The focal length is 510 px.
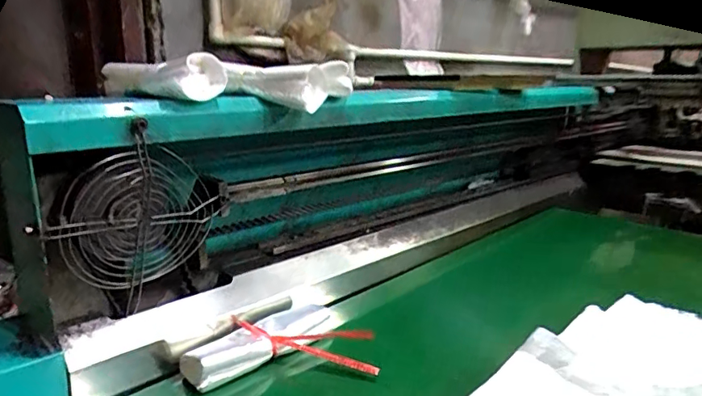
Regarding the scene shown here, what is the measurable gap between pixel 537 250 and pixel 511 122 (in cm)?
30.4

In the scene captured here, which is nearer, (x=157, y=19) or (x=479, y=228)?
(x=479, y=228)

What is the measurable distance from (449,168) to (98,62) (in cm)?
104.3

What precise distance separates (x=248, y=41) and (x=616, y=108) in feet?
3.793

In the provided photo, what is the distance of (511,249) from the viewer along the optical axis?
105.4 cm

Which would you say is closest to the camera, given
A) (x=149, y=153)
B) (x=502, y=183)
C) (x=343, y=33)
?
(x=149, y=153)

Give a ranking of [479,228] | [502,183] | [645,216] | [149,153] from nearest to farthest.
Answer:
[149,153], [479,228], [502,183], [645,216]

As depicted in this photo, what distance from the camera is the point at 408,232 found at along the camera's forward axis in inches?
37.39

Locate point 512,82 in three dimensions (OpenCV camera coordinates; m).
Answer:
(0.330, -0.236, 1.041)

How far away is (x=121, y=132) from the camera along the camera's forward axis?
21.01 inches

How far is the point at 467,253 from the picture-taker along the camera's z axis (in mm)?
1037

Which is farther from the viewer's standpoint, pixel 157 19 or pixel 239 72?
pixel 157 19

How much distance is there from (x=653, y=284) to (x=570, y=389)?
0.764 metres

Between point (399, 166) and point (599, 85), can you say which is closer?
point (399, 166)

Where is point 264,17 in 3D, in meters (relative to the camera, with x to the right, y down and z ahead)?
(-0.257, -0.535, 1.514)

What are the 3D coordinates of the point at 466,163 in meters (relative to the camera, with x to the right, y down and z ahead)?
(0.244, -0.072, 1.077)

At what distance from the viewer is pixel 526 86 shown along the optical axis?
1.104 m

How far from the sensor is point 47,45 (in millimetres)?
1521

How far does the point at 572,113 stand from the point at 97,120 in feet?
3.872

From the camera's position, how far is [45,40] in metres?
1.522

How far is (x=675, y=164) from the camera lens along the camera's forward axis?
1.346 meters

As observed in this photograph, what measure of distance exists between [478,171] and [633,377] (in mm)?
671

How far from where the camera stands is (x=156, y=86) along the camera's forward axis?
1.994ft
